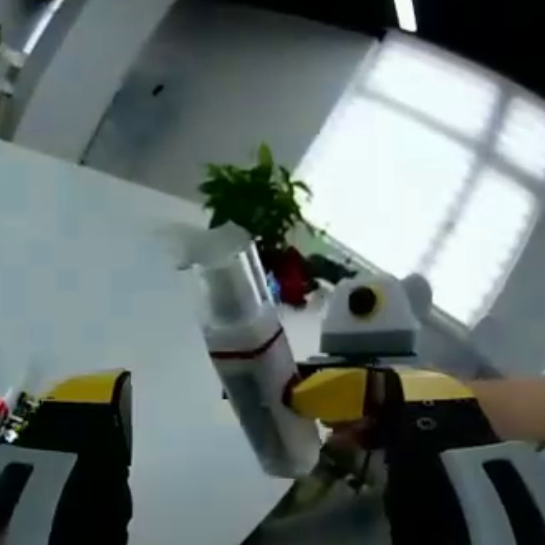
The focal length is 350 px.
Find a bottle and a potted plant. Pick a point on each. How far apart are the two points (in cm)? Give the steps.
Bottle: pixel (249, 347), depth ≈ 13.5 cm
Potted plant: pixel (255, 197), depth ≈ 109.4 cm
Gap across the image ≈ 13.5 cm
Depth gap = 109.4 − 13.5 = 95.9 cm
Straight-line distance = √(gap across the image² + depth gap²) = √(13.5² + 95.9²) = 96.8 cm
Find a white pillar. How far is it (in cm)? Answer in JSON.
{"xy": [93, 38], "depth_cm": 226.9}
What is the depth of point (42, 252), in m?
0.540
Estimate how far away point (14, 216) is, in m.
0.580
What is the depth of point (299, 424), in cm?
14.5
